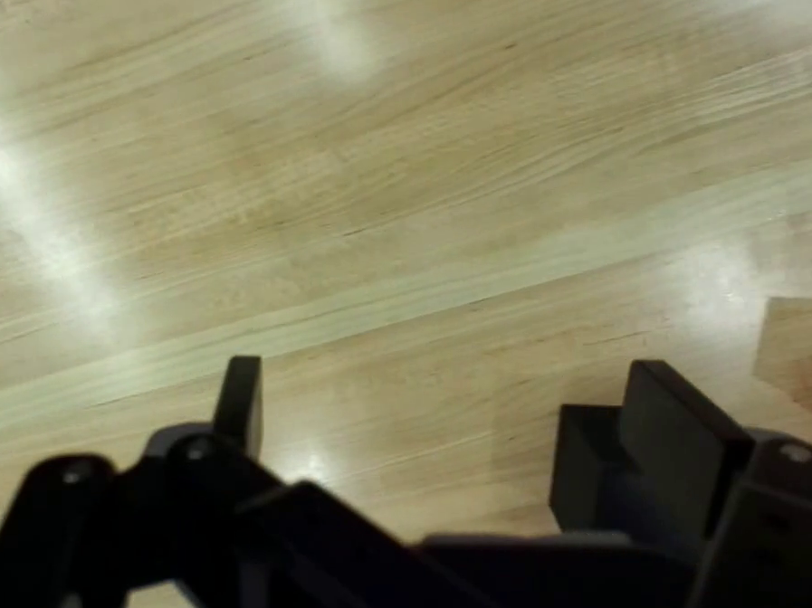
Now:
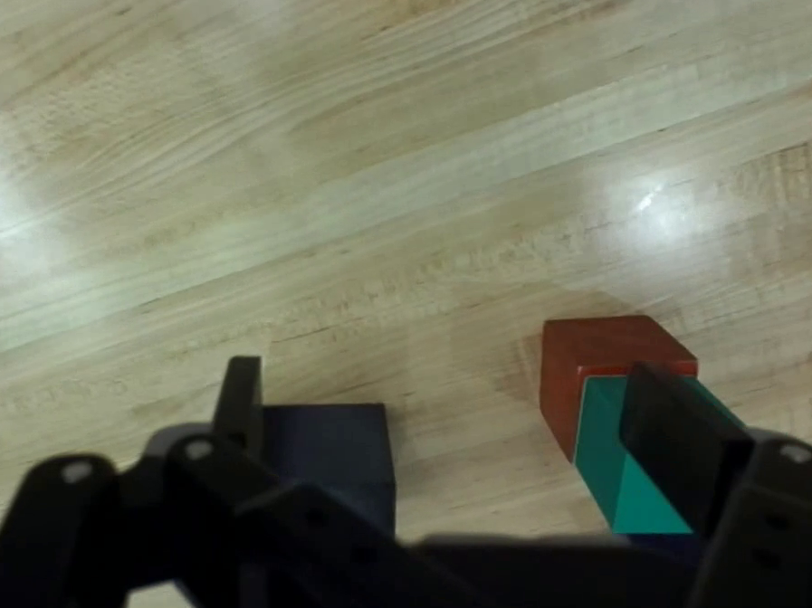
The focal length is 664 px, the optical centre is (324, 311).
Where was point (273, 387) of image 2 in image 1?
[578, 386]
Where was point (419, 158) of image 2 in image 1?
[752, 181]
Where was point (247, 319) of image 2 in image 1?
[565, 321]
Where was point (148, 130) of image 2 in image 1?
[509, 148]
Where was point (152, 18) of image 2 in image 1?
[534, 53]
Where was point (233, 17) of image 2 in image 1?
[605, 54]
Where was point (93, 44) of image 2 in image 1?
[477, 73]
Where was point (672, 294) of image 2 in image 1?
out of view
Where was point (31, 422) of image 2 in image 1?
[343, 407]
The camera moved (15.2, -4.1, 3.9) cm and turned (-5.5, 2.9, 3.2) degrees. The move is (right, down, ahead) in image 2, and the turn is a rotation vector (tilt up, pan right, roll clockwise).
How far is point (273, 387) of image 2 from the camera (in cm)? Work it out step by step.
Match in image 1: (578, 386)
Lens distortion: small
With the camera's turn undone = (578, 386) rotated by (5.5, -2.9, -3.2) degrees = (541, 308)
Parallax in x = 541 − 273 = 268 px
Pixels from centre = 541 − 324 = 217 px
Depth = (focal length × move right − pixels from centre × move ahead) ÷ parallax = (664 × 15.2 − 217 × 3.9) ÷ 268 = (10092.8 − 846.3) ÷ 268 = 9246.5 ÷ 268 = 34.5 cm
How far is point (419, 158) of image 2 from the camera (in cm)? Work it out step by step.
Match in image 1: (752, 181)
Lens distortion: small
With the camera's turn undone = (752, 181) rotated by (5.5, -2.9, -3.2) degrees = (706, 96)
Parallax in x = 706 − 419 = 287 px
Pixels from centre = 706 − 324 = 382 px
Depth = (focal length × move right − pixels from centre × move ahead) ÷ parallax = (664 × 15.2 − 382 × 3.9) ÷ 287 = (10092.8 − 1489.8) ÷ 287 = 8603 ÷ 287 = 30.0 cm
